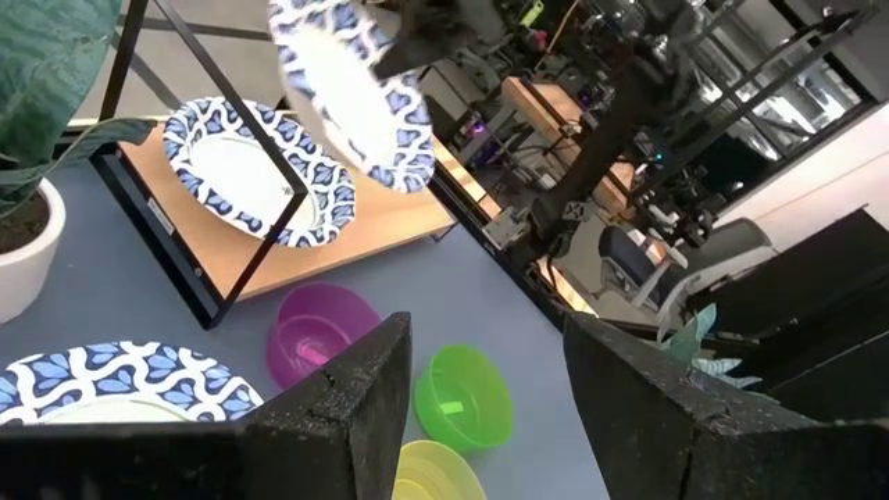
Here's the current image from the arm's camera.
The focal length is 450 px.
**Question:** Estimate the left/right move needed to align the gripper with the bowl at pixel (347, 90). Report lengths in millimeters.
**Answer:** left by 105 millimeters

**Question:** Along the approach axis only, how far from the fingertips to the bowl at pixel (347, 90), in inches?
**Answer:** 14 inches

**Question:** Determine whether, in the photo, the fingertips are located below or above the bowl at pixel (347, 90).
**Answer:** below

